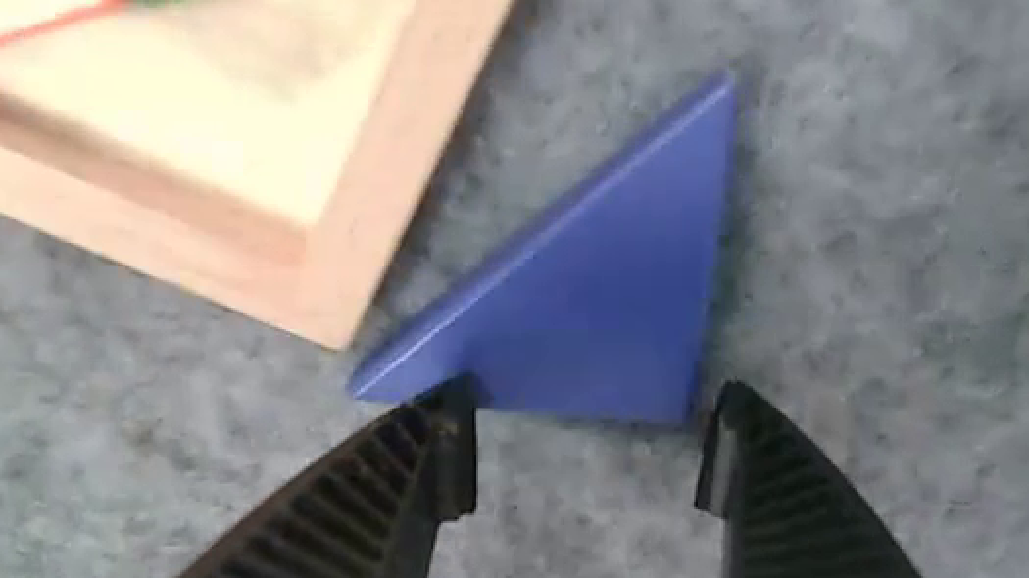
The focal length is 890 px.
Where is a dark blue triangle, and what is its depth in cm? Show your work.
Location: (594, 306)
Edges: (531, 225), (688, 415)
Apparent span = sqrt((688 - 531)^2 + (415 - 225)^2) = 246 px
Actual span: about 3.3 cm
Depth = focal length * actual span / apparent span = 890 * 3.3 / 246 = 11.9 cm
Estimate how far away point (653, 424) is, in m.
0.129
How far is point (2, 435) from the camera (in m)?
0.136
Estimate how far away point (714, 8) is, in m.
0.103
